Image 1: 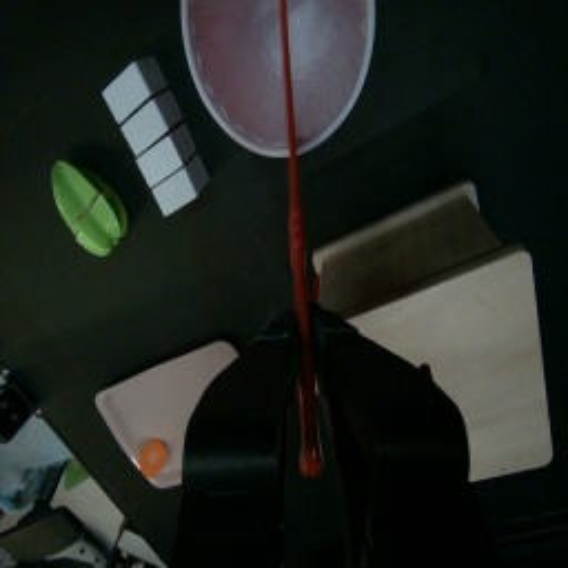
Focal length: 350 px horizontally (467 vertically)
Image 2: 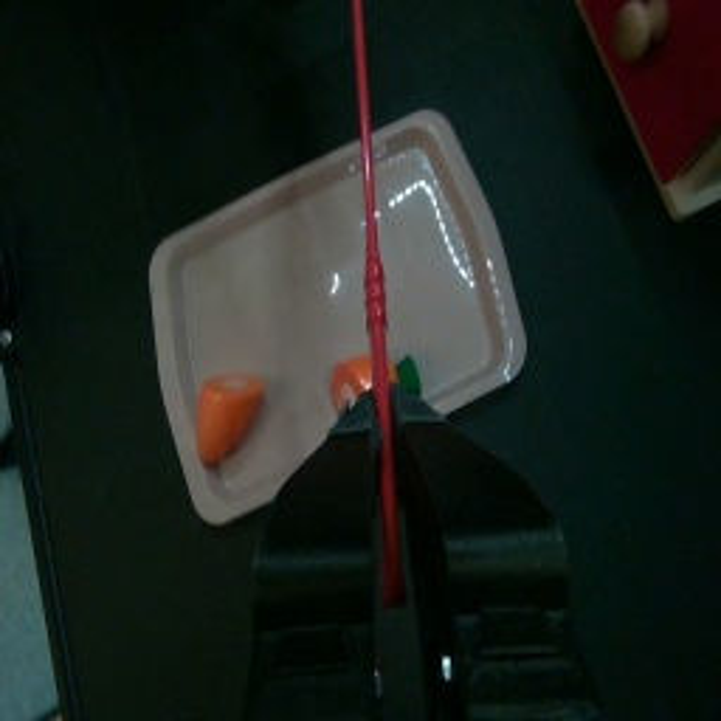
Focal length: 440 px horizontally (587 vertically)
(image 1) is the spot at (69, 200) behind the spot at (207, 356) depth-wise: No
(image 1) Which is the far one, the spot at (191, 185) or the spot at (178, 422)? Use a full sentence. For the spot at (191, 185) versus the spot at (178, 422), the deeper object is the spot at (178, 422).
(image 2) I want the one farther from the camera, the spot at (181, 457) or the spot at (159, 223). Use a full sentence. Of the spot at (181, 457) and the spot at (159, 223), the one farther from the camera is the spot at (159, 223).
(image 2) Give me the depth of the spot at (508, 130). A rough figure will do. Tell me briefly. The spot at (508, 130) is at a depth of 12 inches.
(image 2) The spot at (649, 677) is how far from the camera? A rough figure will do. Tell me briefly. The camera depth at the spot at (649, 677) is 9 inches.
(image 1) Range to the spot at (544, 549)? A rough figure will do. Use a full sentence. Measured from the camera, the spot at (544, 549) is 18 inches away.
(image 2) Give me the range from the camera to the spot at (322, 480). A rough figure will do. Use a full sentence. In camera coordinates, the spot at (322, 480) has a depth of 4 inches.
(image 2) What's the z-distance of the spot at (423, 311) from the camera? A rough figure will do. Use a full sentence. The z-distance from the camera to the spot at (423, 311) is 11 inches.
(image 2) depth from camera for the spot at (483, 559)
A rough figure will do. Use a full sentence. The spot at (483, 559) appears at a camera distance of 3 inches.
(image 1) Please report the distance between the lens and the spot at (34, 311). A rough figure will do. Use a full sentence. The spot at (34, 311) appears at a camera distance of 17 inches.
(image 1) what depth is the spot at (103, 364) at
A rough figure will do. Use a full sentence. The distance from the camera to the spot at (103, 364) is 17 inches.
